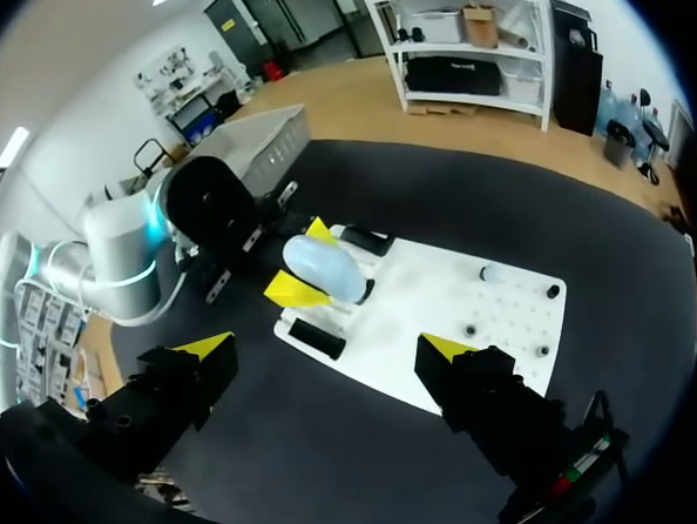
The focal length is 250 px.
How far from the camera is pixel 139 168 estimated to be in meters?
2.431

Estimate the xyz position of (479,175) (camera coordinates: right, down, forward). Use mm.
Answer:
(182, -116, 295)

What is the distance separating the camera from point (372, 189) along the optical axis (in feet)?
1.126

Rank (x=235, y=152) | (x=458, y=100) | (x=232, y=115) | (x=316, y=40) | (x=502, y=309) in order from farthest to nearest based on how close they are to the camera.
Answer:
(x=232, y=115) > (x=316, y=40) > (x=458, y=100) > (x=235, y=152) > (x=502, y=309)

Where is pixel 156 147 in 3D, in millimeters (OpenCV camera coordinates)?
(-2852, -1688, 2592)

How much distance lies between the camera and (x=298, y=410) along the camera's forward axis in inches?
8.92

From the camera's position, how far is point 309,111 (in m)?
2.228

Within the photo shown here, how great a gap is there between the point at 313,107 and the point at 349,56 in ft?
5.372

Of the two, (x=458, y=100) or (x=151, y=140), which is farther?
(x=151, y=140)

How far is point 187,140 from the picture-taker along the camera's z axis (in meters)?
2.655

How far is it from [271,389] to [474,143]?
1667 millimetres

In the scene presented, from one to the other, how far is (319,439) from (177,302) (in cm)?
34.1

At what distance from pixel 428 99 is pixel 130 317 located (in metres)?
2.128

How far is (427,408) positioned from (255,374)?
196 mm

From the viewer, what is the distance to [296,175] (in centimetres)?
42.4

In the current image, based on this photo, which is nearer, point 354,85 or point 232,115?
point 354,85

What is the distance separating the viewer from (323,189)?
37.7 centimetres

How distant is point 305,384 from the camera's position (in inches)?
9.43

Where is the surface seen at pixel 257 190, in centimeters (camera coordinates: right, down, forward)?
(-15.5, -12.1, 39.4)

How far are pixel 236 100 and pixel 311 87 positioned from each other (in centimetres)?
153.0

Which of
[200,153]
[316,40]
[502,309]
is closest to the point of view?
[502,309]

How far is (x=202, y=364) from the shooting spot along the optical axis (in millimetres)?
74

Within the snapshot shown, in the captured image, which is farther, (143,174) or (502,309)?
(143,174)
